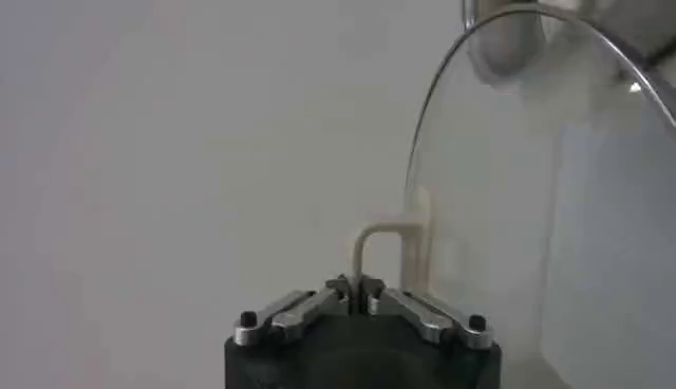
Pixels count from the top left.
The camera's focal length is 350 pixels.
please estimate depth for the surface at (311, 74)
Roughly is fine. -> 57 cm, roughly.
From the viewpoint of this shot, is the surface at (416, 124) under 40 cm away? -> No.
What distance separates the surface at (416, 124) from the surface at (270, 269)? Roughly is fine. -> ~35 cm
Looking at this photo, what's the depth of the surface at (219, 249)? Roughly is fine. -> About 62 cm.
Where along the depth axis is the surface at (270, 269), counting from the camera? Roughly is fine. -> Depth: 62 cm.
